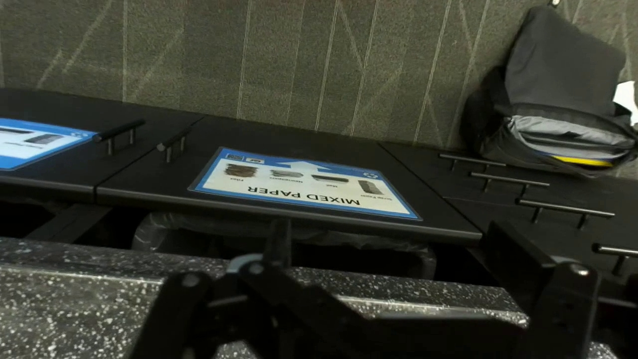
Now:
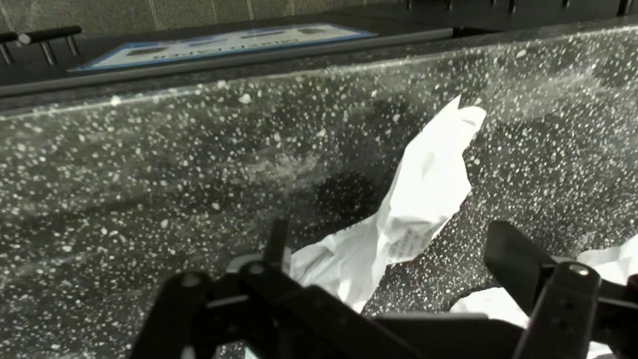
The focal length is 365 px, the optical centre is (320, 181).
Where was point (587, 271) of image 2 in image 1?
on the gripper
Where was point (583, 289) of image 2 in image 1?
on the gripper
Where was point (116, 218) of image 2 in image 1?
out of view
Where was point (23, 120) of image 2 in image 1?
hidden
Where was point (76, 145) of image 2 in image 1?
hidden
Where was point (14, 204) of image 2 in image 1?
hidden
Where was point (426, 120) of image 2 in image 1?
hidden
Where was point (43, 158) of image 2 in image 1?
hidden
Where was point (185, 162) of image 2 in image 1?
hidden
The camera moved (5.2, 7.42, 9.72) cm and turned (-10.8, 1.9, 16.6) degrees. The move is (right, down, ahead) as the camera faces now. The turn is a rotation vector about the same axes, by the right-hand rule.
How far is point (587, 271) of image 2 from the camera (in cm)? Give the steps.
In image 1: it moves with the camera, so can't triangulate
Depth by eye ≈ 11.4 cm
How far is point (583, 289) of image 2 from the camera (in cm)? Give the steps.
In image 1: it moves with the camera, so can't triangulate
Depth by eye ≈ 10.3 cm
